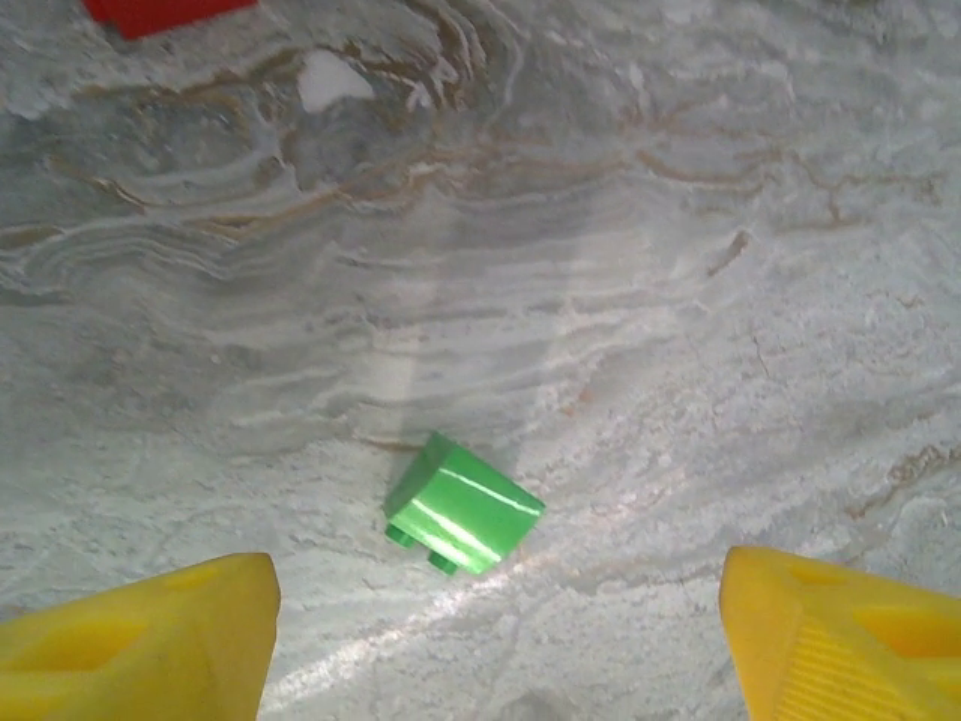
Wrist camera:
Operator: Give me the range from the camera to the loose green brick seen at x=463, y=506. In millimetres, please. Roughly is fine. Format: JSON
Robot: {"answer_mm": 159}
